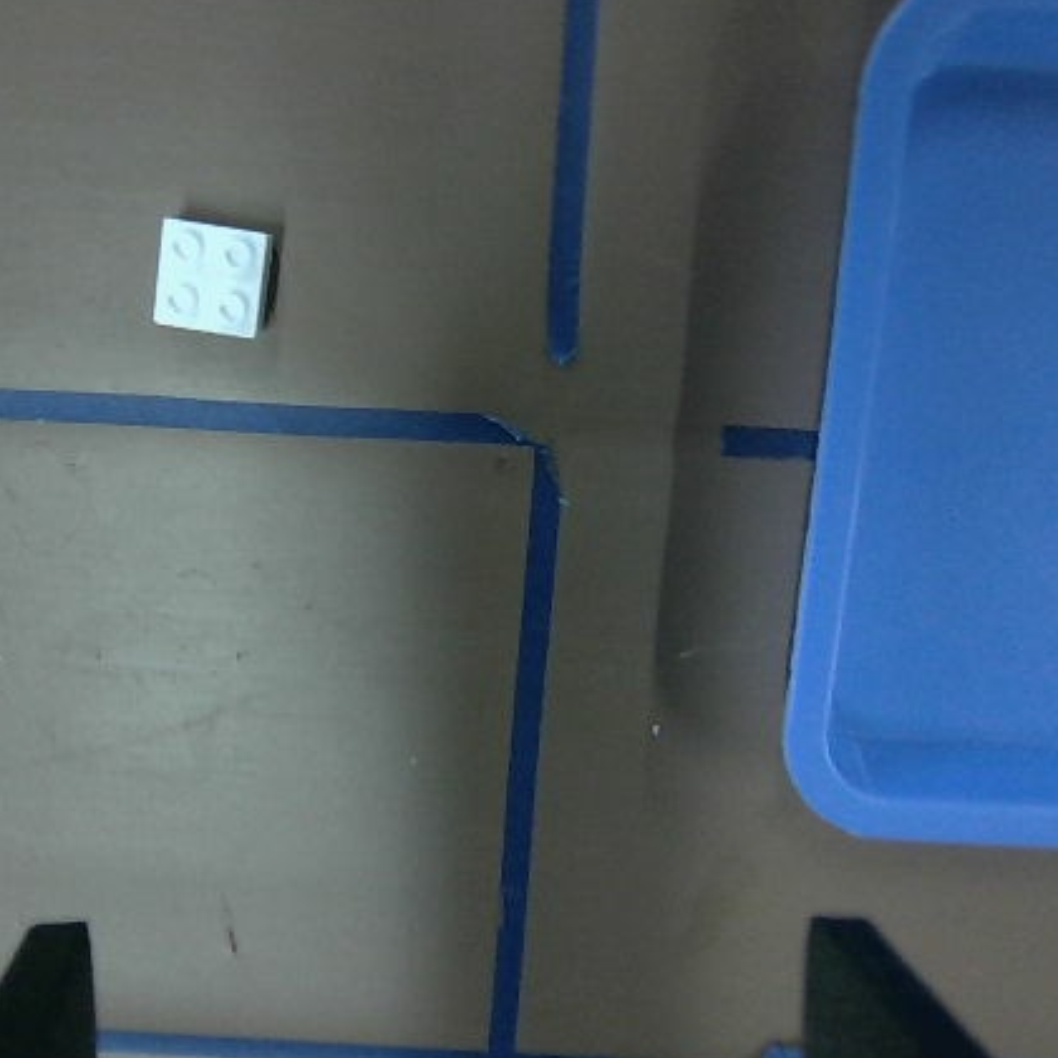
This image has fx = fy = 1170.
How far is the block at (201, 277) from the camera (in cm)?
37.6
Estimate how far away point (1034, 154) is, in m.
0.36
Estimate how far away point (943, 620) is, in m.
0.40
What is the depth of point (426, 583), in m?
0.40
